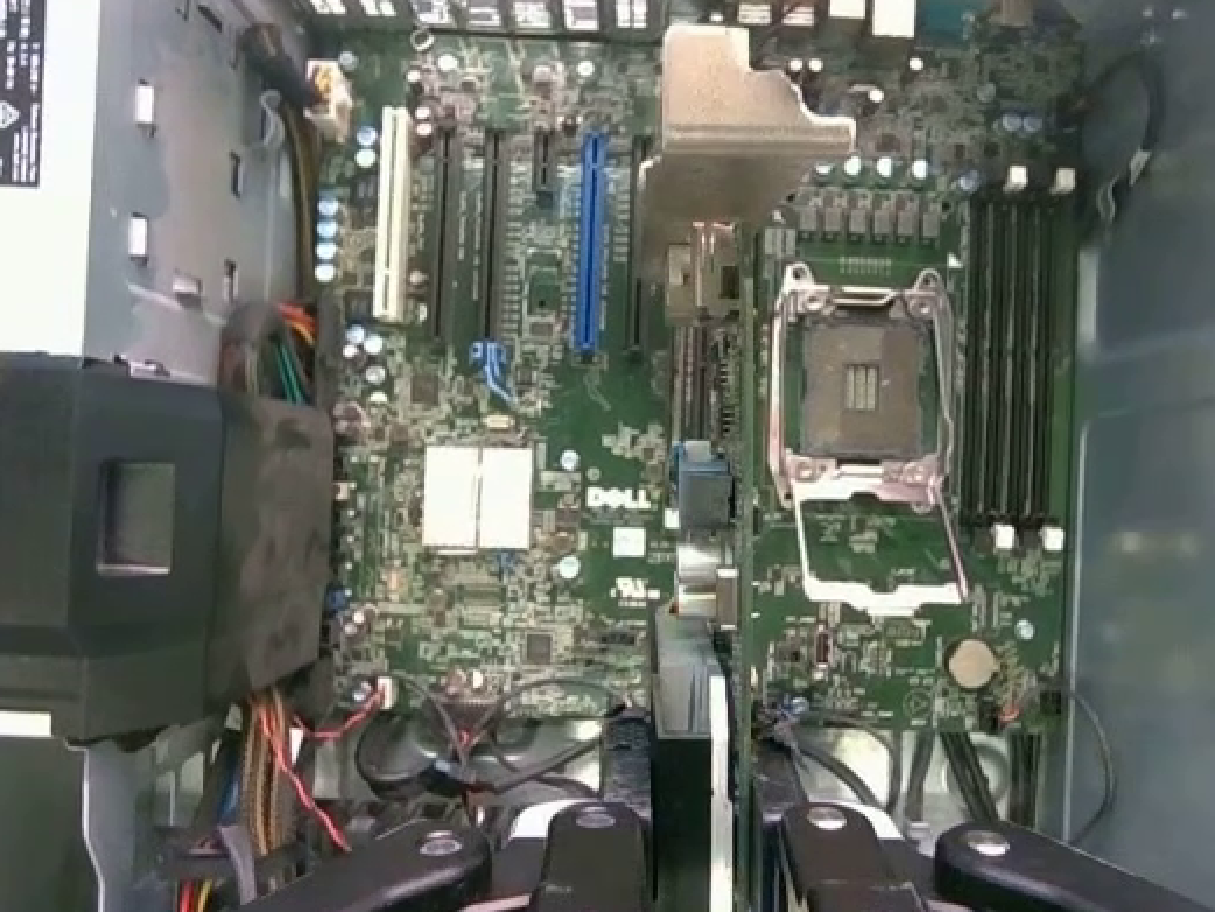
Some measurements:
Is the CPU socket located at x=861, y=353 narrow enough to be grasped by fingers that can open only to 3 centimetres?
=> nope
Looking at the picture, would you say the motherboard located at x=539, y=397 is left or right of the CPU socket located at x=861, y=353?
=> left
